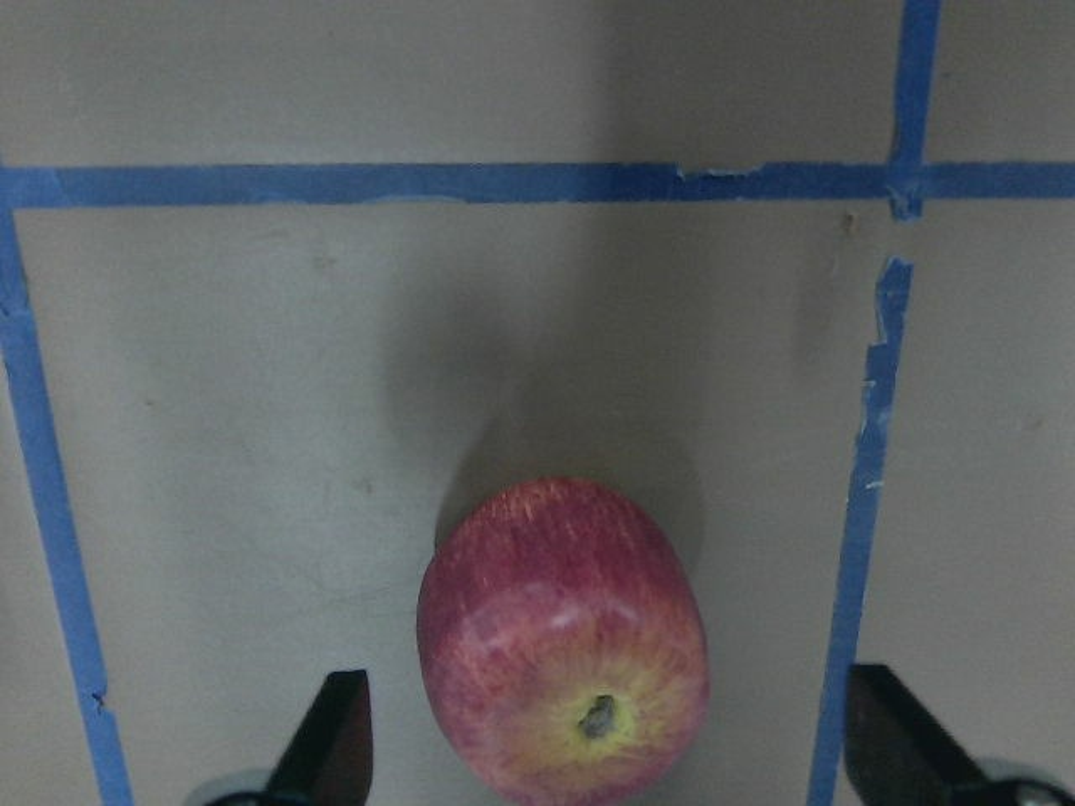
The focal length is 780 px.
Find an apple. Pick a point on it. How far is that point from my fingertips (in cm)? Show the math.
Where the fingertips would meet: at (602, 685), depth ≈ 16.0 cm
Apple: at (565, 670), depth ≈ 17.6 cm
Ahead = object depth − fingertip depth = 17.6 − 16.0 = 1.6 cm
Right of the fingertips ≈ -0.7 cm
Down from the fingertips ≈ 0.2 cm
Total distance = √(ahead² + right² + down²) = √(1.6² + (-0.7)² + 0.2²) = 1.8 cm
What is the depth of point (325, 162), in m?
0.20
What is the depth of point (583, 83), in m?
0.20
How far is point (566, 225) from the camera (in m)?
0.21
